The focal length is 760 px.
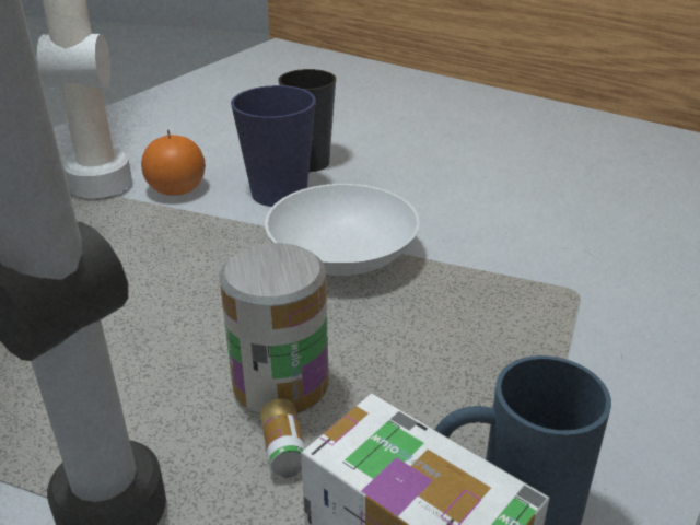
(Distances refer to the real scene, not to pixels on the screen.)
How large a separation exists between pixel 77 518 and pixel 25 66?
26.6cm

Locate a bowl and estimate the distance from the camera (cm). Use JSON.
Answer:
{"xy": [345, 225], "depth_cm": 77.5}

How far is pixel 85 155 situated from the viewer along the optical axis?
0.82 metres

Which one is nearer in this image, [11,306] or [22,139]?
[22,139]

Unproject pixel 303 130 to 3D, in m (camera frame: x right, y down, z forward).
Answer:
(-0.048, -0.135, 0.778)

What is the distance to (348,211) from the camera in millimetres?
780

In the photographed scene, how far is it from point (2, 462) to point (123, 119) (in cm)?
60.0

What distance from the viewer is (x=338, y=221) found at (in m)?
0.78

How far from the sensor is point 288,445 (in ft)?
1.65

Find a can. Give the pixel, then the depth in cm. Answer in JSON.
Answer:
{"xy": [276, 325], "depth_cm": 50.8}

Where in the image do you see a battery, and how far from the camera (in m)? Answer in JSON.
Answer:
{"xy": [282, 438], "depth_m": 0.508}

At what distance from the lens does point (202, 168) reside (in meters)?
0.83

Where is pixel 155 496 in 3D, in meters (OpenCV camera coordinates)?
(-0.120, 0.144, 0.469)

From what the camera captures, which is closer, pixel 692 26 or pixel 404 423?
pixel 404 423

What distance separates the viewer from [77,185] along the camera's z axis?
82.4 cm

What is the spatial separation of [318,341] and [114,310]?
0.562 ft

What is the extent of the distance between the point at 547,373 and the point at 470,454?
0.263 ft

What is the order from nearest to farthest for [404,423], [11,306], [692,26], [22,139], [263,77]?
[22,139], [11,306], [404,423], [692,26], [263,77]

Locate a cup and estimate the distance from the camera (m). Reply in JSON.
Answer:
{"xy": [275, 139], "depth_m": 0.767}

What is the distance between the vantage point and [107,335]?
2.099 ft

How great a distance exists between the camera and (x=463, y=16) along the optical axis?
1093 millimetres
